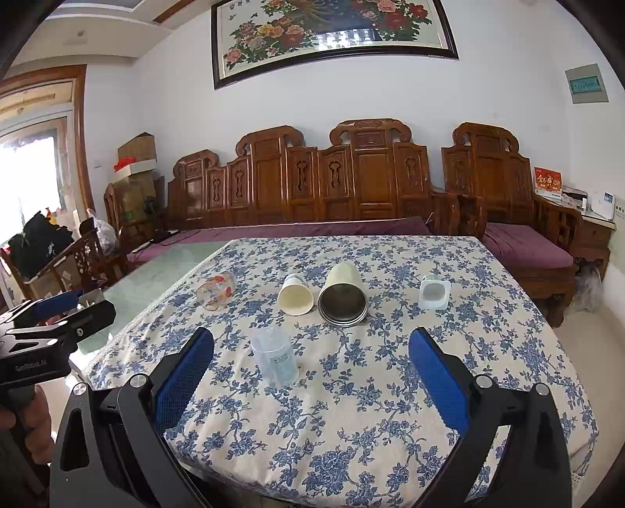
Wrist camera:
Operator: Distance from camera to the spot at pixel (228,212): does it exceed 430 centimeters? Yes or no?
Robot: No
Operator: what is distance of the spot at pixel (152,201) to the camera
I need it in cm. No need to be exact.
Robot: 165 centimeters from the camera.
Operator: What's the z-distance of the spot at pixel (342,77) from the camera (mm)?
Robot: That's 1244 millimeters.
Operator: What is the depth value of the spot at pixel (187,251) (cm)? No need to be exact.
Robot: Roughly 96 centimeters from the viewpoint.
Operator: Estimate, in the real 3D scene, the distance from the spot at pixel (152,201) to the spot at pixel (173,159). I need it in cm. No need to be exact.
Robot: Roughly 47 centimeters in a straight line.
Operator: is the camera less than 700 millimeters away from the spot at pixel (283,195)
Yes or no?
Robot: No
